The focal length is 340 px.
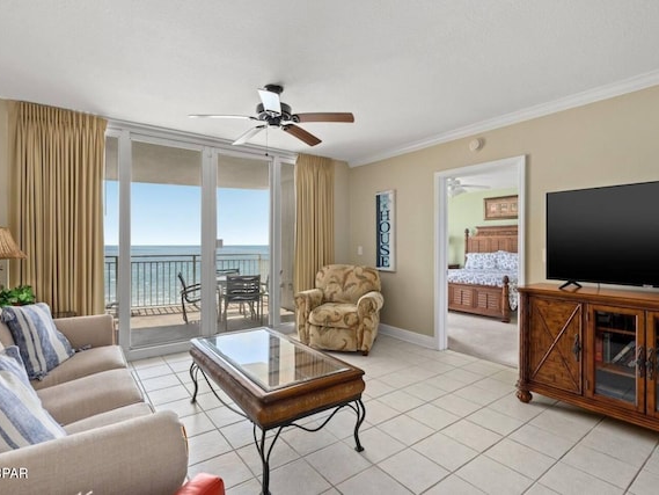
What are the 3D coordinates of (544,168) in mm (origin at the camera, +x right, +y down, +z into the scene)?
(1946, -714, 3179)

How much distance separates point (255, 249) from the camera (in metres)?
4.50

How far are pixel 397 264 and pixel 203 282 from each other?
2.51m

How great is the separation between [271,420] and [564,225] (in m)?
2.62

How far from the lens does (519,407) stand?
8.88 ft

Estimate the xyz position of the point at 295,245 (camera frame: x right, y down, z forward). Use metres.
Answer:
(-0.48, -0.03, 4.73)

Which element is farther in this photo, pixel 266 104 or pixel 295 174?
pixel 295 174

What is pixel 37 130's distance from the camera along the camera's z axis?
117 inches

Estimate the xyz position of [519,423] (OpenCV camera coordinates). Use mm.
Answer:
(1329, 1239, 2457)

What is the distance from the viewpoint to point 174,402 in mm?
2656

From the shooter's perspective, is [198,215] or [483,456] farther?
[198,215]

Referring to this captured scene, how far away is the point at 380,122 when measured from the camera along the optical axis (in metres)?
3.55

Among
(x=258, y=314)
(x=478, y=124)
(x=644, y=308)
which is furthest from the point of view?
(x=258, y=314)

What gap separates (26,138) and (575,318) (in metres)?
4.72

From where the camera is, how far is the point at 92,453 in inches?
38.6

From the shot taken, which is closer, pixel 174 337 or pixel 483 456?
pixel 483 456

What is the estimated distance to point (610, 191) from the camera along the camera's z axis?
255cm

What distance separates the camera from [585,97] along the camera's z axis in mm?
2896

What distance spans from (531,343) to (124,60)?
366cm

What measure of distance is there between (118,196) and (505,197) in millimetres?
6964

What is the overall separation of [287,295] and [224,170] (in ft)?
6.13

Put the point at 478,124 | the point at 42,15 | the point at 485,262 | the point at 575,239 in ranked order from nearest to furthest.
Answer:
the point at 42,15 → the point at 575,239 → the point at 478,124 → the point at 485,262

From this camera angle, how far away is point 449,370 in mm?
3470
